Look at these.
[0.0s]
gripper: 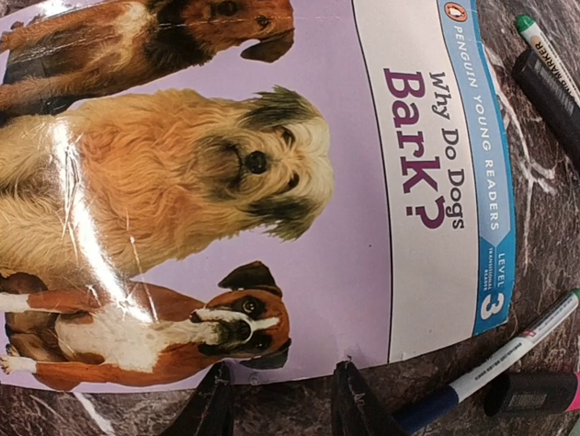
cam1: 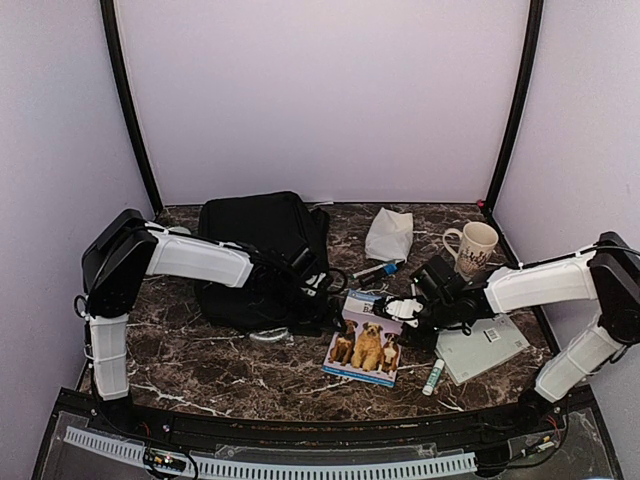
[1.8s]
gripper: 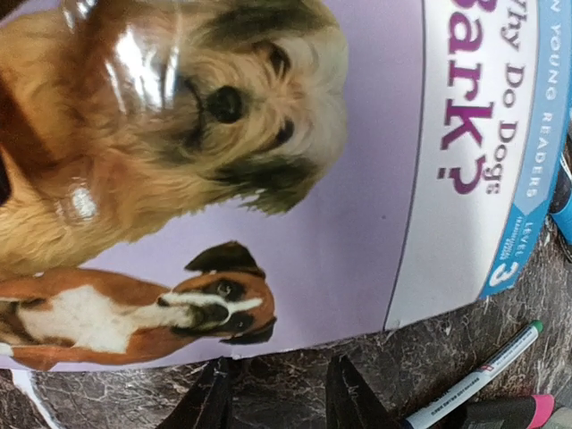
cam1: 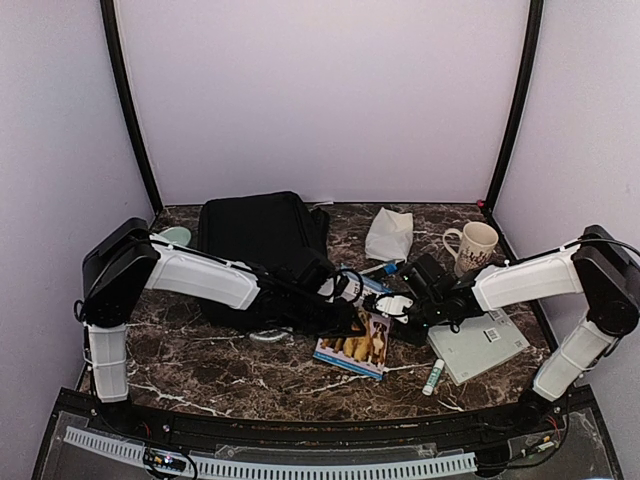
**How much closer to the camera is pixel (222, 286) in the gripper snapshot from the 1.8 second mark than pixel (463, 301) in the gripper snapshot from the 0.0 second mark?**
2.9 centimetres.

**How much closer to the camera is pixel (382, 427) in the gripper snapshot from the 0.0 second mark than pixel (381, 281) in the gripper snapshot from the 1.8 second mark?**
2.8 centimetres.

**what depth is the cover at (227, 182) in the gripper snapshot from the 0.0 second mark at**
Approx. 8.9 centimetres.

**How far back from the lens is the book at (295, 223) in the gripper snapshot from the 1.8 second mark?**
Approx. 7.3 centimetres.

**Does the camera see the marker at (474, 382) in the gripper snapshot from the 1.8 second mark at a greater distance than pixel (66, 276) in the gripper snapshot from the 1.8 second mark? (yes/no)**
Yes.

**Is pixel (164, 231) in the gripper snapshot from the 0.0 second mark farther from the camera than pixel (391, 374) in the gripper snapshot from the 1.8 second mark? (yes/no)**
No.

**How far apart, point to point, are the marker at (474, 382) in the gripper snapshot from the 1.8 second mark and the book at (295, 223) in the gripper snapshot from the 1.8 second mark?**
Approx. 12.4 centimetres.

